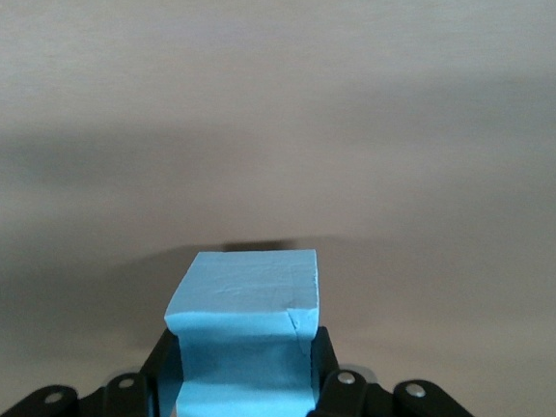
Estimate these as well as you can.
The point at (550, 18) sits 18.4 cm from the camera.
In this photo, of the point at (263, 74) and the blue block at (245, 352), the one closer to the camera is the blue block at (245, 352).
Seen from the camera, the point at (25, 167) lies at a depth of 19.8 cm.
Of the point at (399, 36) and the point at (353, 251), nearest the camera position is the point at (399, 36).
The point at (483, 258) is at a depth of 22.6 cm.
